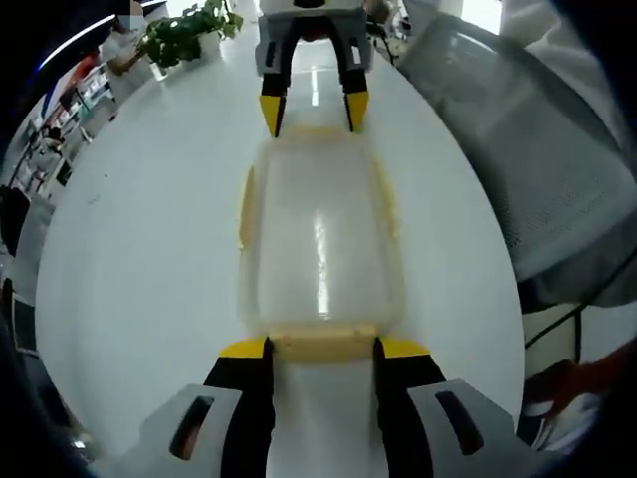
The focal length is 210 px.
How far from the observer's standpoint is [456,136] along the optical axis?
0.226 m

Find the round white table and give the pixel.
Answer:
(139, 249)

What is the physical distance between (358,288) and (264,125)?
0.681 ft

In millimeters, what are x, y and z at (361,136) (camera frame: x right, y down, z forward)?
(39, -107, 200)

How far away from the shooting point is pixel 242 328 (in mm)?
129

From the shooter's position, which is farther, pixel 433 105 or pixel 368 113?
pixel 433 105

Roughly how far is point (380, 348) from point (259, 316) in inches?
3.23

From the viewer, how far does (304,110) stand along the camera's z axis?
228mm

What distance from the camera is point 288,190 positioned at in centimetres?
17.3

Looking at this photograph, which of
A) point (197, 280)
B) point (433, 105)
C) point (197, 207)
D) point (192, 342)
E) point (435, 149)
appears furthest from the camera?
point (433, 105)

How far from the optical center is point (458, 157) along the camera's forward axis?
0.189 metres

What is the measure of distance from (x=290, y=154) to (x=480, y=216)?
192 millimetres

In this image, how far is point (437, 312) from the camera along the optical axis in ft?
0.420

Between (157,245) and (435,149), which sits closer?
(157,245)

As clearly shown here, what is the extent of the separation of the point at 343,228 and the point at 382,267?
0.133 ft

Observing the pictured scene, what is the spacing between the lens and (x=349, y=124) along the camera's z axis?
0.633 ft

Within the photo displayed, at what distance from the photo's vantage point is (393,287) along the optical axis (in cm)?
13.7

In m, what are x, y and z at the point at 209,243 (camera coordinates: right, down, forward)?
(-0.094, 0.003, 0.156)
